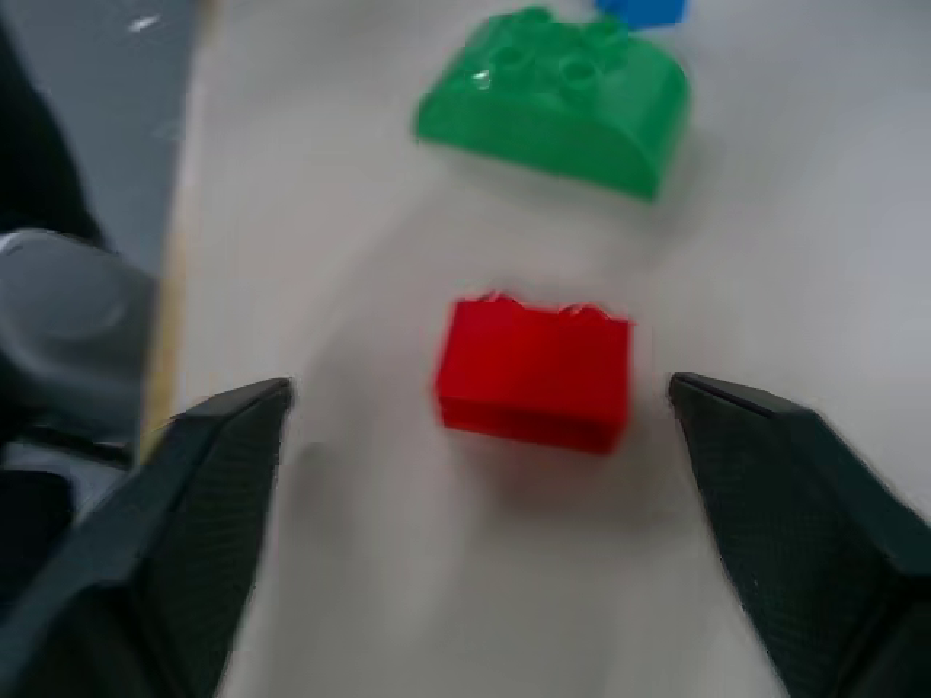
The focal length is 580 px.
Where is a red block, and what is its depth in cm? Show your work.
Pixel: (534, 370)
Opposite edges: (441, 353), (630, 385)
Size in the image = √((630 - 441)² + (385 - 353)²) = 192 px
Physical size ≈ 3.1 cm
Depth = focal length × physical size / size in the image = 580 × 3.1 / 192 = 9.4 cm
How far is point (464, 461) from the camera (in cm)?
10.0
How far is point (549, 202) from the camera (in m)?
0.127
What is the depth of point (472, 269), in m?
0.120
